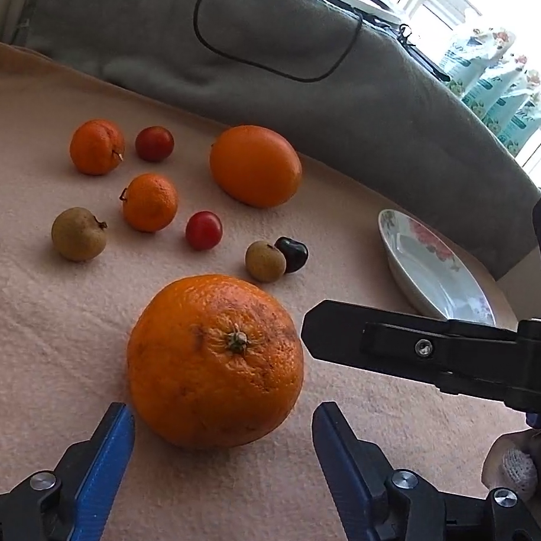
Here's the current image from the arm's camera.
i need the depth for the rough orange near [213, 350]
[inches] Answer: The camera is 4.8 in from the rough orange near [213, 350].
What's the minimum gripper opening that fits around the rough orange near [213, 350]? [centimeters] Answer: The rough orange near [213, 350]: about 6.6 cm.
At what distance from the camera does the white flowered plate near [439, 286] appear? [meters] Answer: I'd estimate 0.362 m.
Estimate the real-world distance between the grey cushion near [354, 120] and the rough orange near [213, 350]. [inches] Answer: About 13.1 in, straight-line.
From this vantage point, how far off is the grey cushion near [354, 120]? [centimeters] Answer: Looks like 32.9 cm.
